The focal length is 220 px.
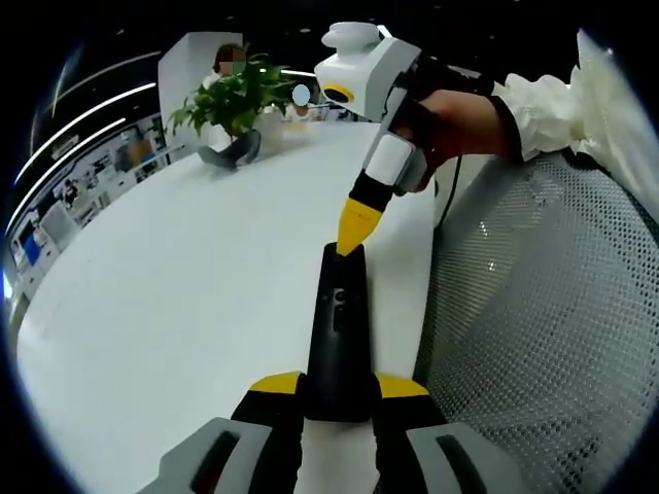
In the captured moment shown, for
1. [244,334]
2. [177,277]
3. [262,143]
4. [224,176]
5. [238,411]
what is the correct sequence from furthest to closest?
[262,143], [224,176], [177,277], [244,334], [238,411]

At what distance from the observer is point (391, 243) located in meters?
0.226

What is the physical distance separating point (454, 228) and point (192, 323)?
26.9 centimetres

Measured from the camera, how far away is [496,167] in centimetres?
16.7

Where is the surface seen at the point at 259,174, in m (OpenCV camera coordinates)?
(-0.169, -0.187, 0.407)

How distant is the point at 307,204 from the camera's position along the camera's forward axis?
11.56 inches

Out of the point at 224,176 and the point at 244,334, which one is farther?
the point at 224,176

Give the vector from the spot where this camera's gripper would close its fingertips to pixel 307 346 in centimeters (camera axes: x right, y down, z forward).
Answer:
(-2.1, 0.7, 1.8)

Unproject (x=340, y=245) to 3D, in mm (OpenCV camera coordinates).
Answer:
(0, -13, 158)

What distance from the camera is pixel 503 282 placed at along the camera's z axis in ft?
0.404

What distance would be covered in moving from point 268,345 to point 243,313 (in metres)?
0.038

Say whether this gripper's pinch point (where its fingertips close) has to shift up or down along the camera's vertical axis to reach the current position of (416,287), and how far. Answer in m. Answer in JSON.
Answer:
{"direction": "up", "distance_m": 0.030}

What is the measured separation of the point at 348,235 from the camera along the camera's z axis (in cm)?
15.0

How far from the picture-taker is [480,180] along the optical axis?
190 millimetres

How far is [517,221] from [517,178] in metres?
0.049

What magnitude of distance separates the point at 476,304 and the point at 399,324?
0.203 feet

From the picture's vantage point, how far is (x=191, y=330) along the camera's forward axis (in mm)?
146

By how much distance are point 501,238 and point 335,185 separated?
26.8cm

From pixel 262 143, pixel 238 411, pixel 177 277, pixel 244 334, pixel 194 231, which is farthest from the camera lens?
pixel 262 143

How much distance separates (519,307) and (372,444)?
0.397 ft

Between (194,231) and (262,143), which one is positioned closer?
(194,231)

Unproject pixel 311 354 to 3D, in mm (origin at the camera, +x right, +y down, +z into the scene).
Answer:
(-17, 53, 118)

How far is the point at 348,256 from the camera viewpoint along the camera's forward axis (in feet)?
0.567

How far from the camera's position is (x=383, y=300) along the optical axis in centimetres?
17.2

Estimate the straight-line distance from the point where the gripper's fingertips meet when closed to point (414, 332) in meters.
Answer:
0.061

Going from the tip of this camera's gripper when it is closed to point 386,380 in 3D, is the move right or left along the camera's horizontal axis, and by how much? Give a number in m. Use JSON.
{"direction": "right", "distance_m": 0.024}
